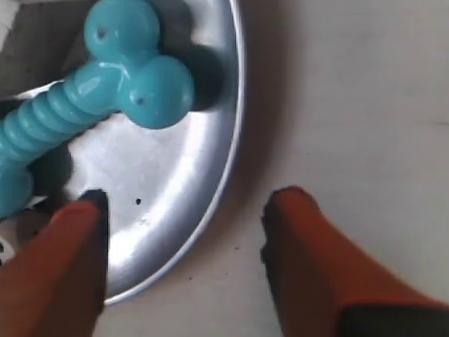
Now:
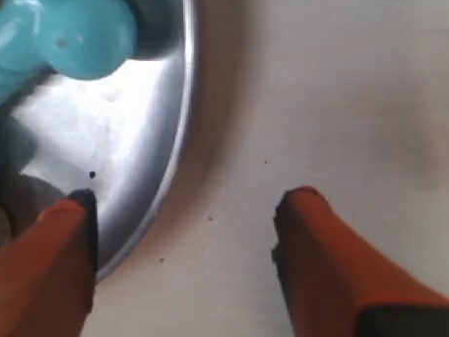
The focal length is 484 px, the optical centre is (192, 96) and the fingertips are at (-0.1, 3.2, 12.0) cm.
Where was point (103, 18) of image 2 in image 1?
[171, 80]
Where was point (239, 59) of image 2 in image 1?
[277, 107]
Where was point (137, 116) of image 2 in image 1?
[184, 156]
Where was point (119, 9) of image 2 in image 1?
[183, 72]
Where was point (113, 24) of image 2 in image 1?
[179, 85]
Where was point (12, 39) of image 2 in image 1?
[94, 90]
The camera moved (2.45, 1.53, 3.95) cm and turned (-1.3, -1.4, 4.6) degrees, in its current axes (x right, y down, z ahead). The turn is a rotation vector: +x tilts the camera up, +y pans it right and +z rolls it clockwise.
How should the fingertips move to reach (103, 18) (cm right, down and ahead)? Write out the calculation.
In image 1: (171, 80)
Lens distortion: small
With the camera's turn undone = (171, 80) rotated by (1.3, 1.4, -4.6) degrees = (181, 70)
Shift in x = 181 - 103 = 78 px
Pixels from centre = 181 - 192 = -11 px
Depth = (focal length * move right - pixels from centre * move ahead) / shift = (484 * 2.45 - (-11) * 3.95) / 78 = (1185.8 - (-43.45)) / 78 = 1229.25 / 78 = 15.8 cm
Right of the camera = (x - centre x) * depth / focal length = (103 - 192) * 15.8 / 484 = -2.9 cm
Down from the camera = (y - centre y) * depth / focal length = (18 - 96) * 15.8 / 484 = -2.5 cm
From the fingertips = (right, down, depth) - fingertips = (-2.9, -2.5, 15.8) - (-0.1, 3.2, 12.0) = (-2.8, -5.7, 3.8) cm
Is that point where the fingertips would close? no
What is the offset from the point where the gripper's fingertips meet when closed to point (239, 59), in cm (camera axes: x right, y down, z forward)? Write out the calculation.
In image 1: (277, 107)
Lens distortion: small
With the camera's turn undone = (277, 107) rotated by (1.3, 1.4, -4.6) degrees = (289, 89)
Shift in x = 289 - 239 = 50 px
Pixels from centre = 289 - 192 = 97 px
Depth = (focal length * move right - pixels from centre * move ahead) / shift = (484 * 2.45 - 97 * 3.95) / 50 = (1185.8 - 383.15) / 50 = 802.65 / 50 = 16.1 cm
Right of the camera = (x - centre x) * depth / focal length = (239 - 192) * 16.1 / 484 = 1.6 cm
Down from the camera = (y - centre y) * depth / focal length = (59 - 96) * 16.1 / 484 = -1.2 cm
From the fingertips = (right, down, depth) - fingertips = (1.6, -1.2, 16.1) - (-0.1, 3.2, 12.0) = (1.7, -4.4, 4.1) cm
Is that point where the fingertips would close? no
